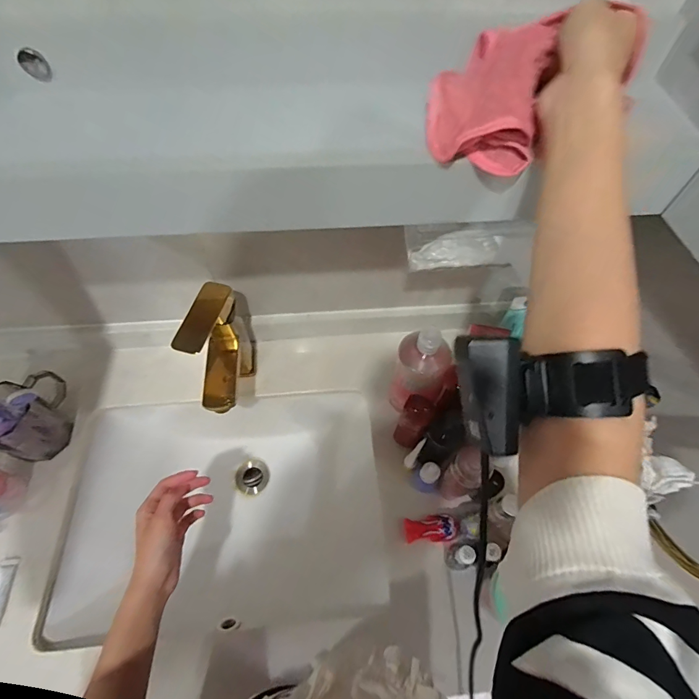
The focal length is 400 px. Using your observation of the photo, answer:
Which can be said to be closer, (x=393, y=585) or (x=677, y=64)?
(x=677, y=64)

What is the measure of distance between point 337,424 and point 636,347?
0.547 meters

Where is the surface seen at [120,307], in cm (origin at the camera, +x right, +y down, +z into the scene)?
(-33.9, -6.3, 60.1)

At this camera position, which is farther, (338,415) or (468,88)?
(338,415)

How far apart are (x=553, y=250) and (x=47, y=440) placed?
0.680 metres

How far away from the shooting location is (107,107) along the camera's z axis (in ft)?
1.097

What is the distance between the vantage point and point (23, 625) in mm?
486

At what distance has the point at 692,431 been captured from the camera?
396 millimetres

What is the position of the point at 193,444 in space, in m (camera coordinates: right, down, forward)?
(-0.275, 0.168, 0.719)

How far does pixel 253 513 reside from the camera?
69.0 centimetres

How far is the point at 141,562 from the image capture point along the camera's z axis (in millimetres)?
408

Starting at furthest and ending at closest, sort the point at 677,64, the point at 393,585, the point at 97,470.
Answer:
the point at 97,470
the point at 393,585
the point at 677,64

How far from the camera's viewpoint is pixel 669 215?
1.136ft

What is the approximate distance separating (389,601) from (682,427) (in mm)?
387

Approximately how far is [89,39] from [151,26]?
0.049m

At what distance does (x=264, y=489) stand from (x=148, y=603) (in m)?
0.326

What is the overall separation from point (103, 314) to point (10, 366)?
208mm

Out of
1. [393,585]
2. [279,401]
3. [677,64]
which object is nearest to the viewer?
[677,64]

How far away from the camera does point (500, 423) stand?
229 millimetres

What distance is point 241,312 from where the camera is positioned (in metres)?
0.619

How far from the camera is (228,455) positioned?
0.745m

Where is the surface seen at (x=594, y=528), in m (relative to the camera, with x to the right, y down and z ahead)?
(0.112, 0.082, 0.185)

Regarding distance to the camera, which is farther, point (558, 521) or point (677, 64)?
point (677, 64)
